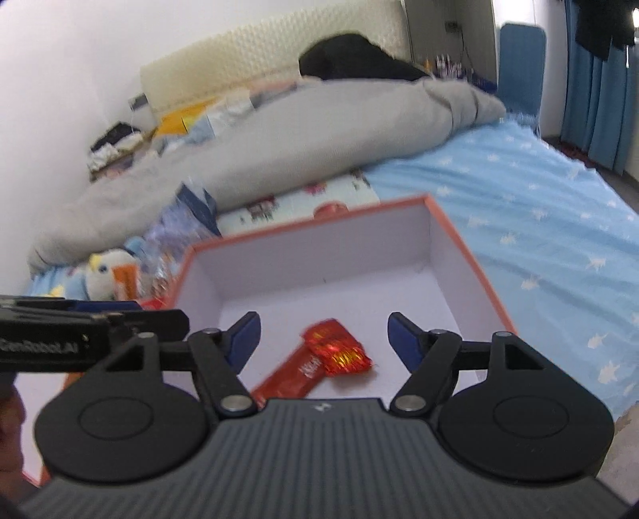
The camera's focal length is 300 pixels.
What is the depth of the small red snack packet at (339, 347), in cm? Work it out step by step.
True size ≈ 4.7 cm
Edge pixels: (321, 361), (354, 337)
Apparent size = √((354 − 321)² + (361 − 337)²) = 41 px
Depth = focal length × true size ÷ apparent size = 300 × 4.7 ÷ 41 = 34.4 cm
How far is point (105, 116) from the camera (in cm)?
169.3
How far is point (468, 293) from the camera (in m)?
0.283
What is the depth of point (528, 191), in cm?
49.7
